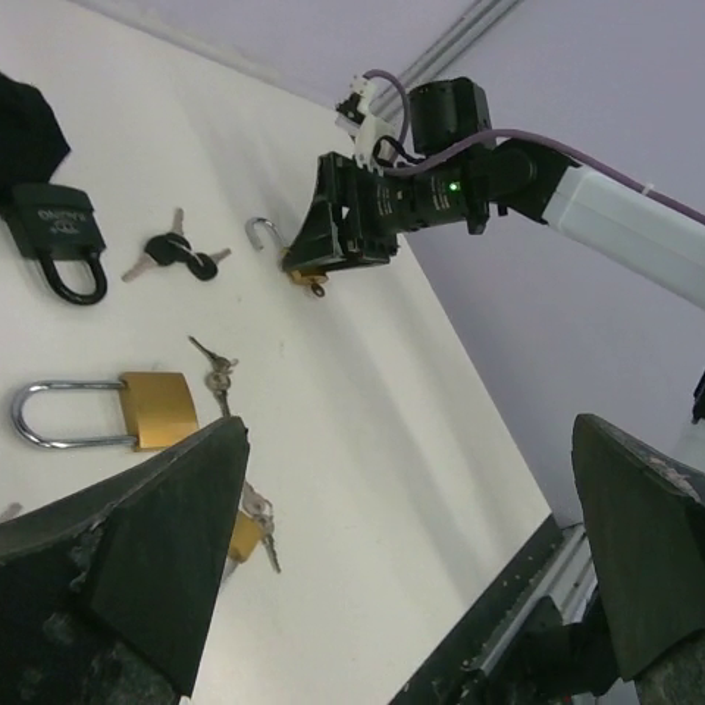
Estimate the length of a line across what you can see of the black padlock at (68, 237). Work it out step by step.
True size: about 5.1 cm
Edge pixels: (28, 258), (96, 224)
Size in pixels = sqrt((96 - 28)^2 + (258 - 224)^2) = 76 px
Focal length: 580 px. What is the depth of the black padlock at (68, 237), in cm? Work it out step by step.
Depth = focal length * true size / size in pixels = 580 * 5.1 / 76 = 38.9 cm
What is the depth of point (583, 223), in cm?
45.9
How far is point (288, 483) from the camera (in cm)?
46.8
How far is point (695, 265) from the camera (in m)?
0.44
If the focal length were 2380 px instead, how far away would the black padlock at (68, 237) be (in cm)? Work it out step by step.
Depth = focal length * true size / size in pixels = 2380 * 5.1 / 76 = 159.7 cm
